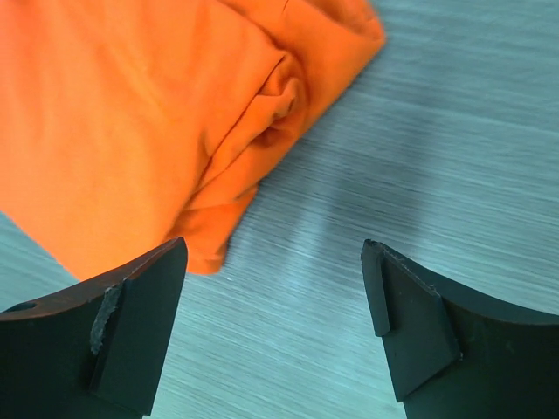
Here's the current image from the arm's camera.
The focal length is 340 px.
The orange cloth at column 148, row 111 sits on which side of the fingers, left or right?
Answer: Left.
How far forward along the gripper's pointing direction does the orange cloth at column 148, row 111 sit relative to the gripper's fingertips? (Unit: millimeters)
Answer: 69 mm.
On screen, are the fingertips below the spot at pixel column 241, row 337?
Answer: No.
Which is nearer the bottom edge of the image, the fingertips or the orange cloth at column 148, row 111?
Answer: The fingertips.
